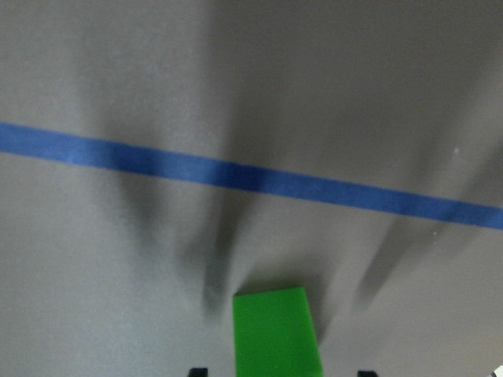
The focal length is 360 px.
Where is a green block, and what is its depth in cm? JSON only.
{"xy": [275, 337], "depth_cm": 14.1}
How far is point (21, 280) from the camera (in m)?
0.14
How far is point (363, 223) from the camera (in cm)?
13.6
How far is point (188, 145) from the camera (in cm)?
10.9
